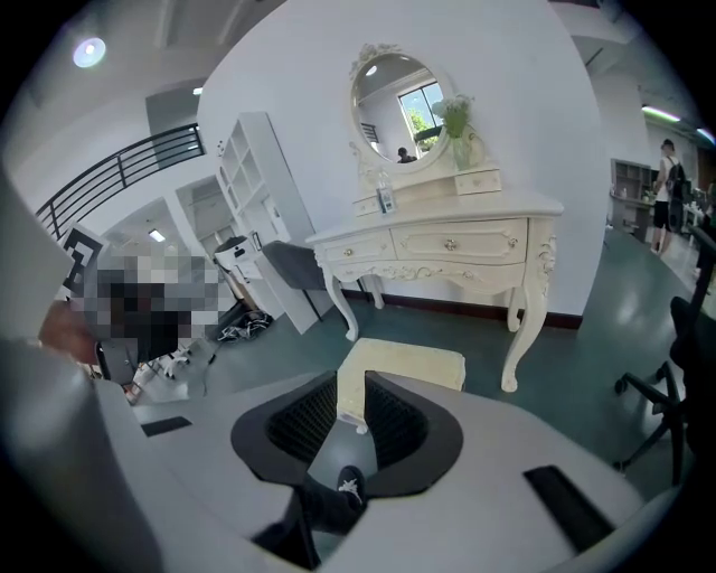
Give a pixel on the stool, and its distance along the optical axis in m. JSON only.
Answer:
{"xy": [416, 362], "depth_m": 0.451}

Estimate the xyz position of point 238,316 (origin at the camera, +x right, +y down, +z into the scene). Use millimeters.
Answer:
(-1627, 382, 2143)

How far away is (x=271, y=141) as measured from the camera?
105.2 cm

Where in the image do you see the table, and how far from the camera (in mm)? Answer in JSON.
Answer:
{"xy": [448, 221], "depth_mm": 402}

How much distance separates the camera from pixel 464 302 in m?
0.965

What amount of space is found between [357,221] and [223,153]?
1.724m

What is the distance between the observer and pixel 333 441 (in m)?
0.647

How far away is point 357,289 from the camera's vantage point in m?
1.548

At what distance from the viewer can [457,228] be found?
0.398 metres

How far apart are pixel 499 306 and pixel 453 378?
30.18 inches

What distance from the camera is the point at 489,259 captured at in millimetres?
379

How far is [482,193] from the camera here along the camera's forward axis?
1.631ft

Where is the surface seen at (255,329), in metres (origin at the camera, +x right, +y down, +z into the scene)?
(-1.117, 0.461, 1.767)

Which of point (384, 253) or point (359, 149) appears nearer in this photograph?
point (384, 253)

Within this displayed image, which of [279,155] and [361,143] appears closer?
[361,143]

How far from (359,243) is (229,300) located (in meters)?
2.447

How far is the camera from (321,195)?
3.842ft

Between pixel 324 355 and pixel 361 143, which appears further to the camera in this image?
pixel 324 355

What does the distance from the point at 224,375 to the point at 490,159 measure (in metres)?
2.426
